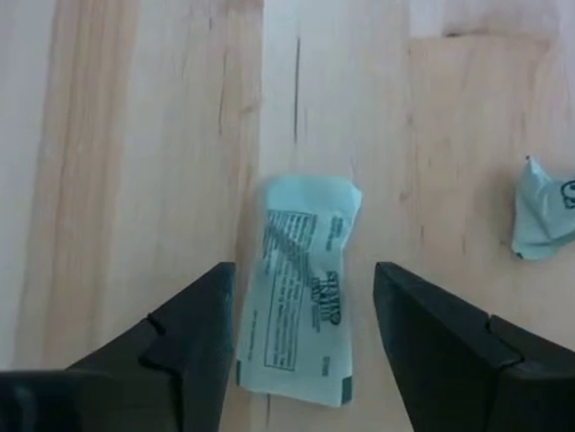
[request] Fingertips to the pale green packet at pixel (566, 208), what's the distance in millimeters? Format: JSON
[reply] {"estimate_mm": 66}
